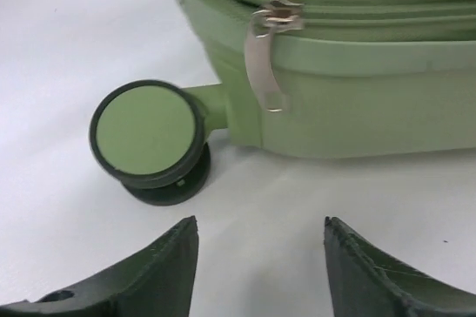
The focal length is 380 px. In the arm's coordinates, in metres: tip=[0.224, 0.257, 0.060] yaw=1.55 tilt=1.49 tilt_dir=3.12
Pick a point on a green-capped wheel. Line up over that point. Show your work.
Green-capped wheel: pixel (147, 127)
Where the gripper would land: (258, 274)
Error right in the picture ~ -0.055 m
Error up in the picture ~ 0.054 m
Picture right, in the arm's axes = (cos(yaw), sin(yaw)) = (cos(1.55), sin(1.55)) = (0.021, 1.000)
Picture up, in the arm's axes = (-sin(yaw), cos(yaw)) = (-1.000, 0.021)
Move = error right * picture right + error up * picture up = -0.055 * (0.021, 1.000) + 0.054 * (-1.000, 0.021) = (-0.055, -0.054) m
Goal = tip + move = (0.224, 0.257) + (-0.055, -0.054) = (0.169, 0.203) m
Distance to move = sqrt((-0.055)**2 + (-0.054)**2) = 0.077 m
Lined up to begin with (within 0.02 m)? 0.077 >= 0.02, so no
